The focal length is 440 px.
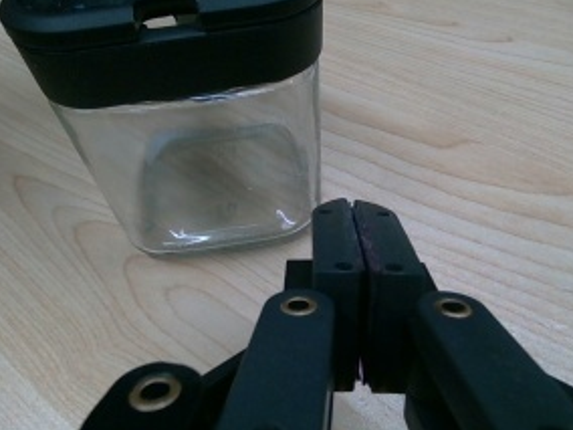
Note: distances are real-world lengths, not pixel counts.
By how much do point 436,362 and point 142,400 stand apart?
4.1cm

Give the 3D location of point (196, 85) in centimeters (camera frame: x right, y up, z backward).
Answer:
(-2.1, 3.0, -10.3)

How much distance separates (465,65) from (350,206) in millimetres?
159

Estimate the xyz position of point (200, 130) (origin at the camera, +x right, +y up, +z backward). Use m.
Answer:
(-0.022, 0.022, -0.115)

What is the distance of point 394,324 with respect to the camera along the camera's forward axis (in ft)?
0.253

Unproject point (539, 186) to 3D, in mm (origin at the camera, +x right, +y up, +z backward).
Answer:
(101, 11, -167)

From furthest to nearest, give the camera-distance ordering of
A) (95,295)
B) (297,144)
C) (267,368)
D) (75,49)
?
(95,295)
(297,144)
(75,49)
(267,368)

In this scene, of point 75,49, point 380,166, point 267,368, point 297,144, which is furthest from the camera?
point 380,166

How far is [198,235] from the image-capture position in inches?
5.93

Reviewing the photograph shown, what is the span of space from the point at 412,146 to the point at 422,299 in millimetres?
128

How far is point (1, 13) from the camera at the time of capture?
0.096 metres

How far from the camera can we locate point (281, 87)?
0.354 ft

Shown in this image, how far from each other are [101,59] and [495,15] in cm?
24.9

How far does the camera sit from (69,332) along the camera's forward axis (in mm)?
144

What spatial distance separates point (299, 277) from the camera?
89mm

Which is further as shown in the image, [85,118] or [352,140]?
[352,140]

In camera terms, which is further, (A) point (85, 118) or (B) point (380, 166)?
(B) point (380, 166)

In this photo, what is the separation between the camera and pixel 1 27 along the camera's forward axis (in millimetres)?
291

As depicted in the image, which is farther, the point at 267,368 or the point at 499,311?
the point at 499,311

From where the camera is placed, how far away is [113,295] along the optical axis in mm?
151

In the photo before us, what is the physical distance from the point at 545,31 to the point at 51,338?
0.936 ft

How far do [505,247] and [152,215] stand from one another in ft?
0.395

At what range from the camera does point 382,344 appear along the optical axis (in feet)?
0.255
